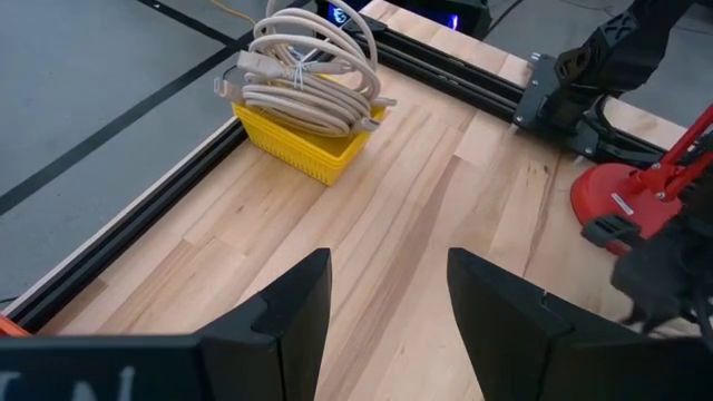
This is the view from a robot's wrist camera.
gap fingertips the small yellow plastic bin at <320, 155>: 0.307 m
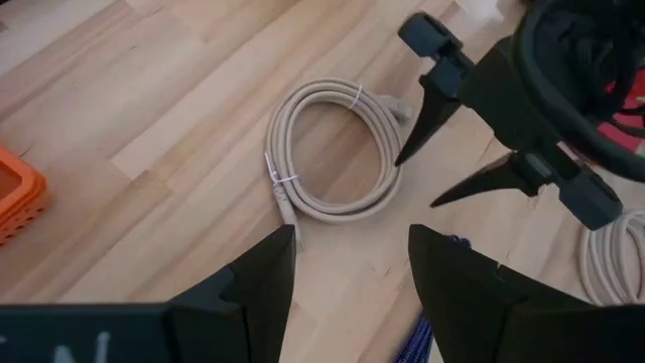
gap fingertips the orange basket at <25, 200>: 0.176 m
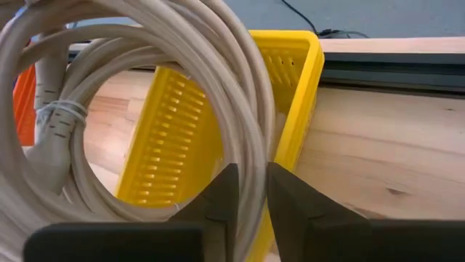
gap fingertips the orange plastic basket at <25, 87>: 0.366 m
